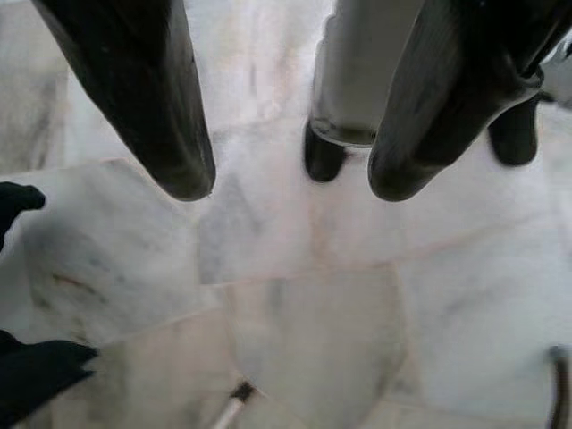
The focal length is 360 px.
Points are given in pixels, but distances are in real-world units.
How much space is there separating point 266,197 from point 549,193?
18.33 inches

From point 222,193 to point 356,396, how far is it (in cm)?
39.7

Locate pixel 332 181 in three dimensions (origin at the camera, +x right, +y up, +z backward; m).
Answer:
(0.079, 0.063, -0.593)

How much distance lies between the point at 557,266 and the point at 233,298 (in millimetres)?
536

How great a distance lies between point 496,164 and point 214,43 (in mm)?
516

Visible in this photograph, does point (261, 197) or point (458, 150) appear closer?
point (458, 150)

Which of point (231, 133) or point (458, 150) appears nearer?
point (458, 150)

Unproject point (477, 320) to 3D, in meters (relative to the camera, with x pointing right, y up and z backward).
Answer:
(0.311, -0.163, -0.572)

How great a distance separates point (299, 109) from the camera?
1.969 feet

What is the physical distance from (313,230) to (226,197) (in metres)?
0.155

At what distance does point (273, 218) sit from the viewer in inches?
23.41

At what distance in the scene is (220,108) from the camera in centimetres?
60.5

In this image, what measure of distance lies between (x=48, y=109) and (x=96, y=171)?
146 mm

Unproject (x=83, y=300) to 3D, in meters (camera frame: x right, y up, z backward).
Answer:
(-0.354, -0.142, -0.619)

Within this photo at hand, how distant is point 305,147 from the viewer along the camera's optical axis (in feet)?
1.957

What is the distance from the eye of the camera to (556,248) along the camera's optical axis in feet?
1.905

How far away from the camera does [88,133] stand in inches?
24.69

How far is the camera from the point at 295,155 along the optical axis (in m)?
0.597

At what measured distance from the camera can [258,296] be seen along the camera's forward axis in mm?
589

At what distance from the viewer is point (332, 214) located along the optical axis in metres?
0.590
